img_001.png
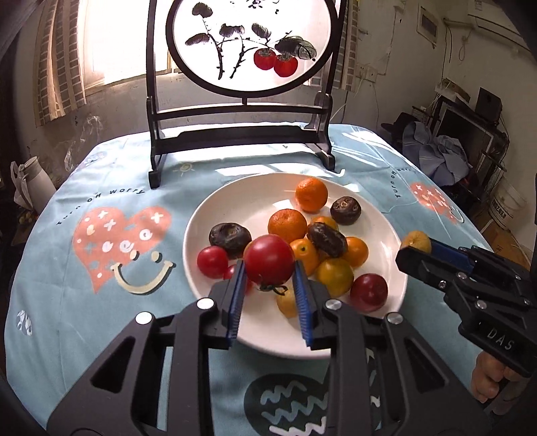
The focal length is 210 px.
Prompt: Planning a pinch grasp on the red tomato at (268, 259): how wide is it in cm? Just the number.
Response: 2.8

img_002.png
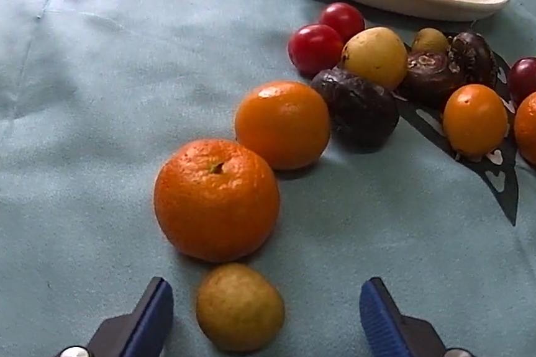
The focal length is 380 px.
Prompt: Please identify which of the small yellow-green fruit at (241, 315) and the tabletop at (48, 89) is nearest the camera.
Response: small yellow-green fruit

